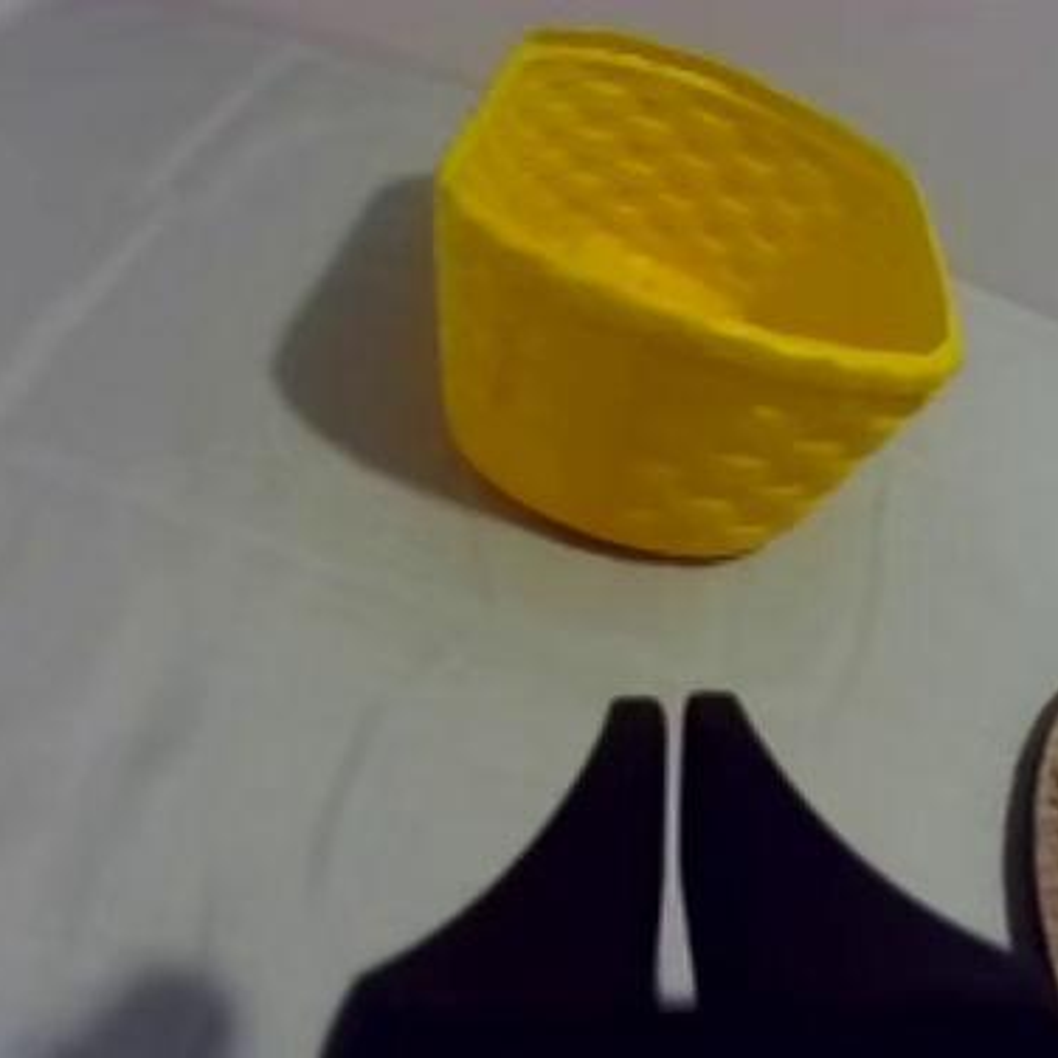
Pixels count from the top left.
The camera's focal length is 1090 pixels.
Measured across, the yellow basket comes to 173 mm.
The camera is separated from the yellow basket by 327 mm.
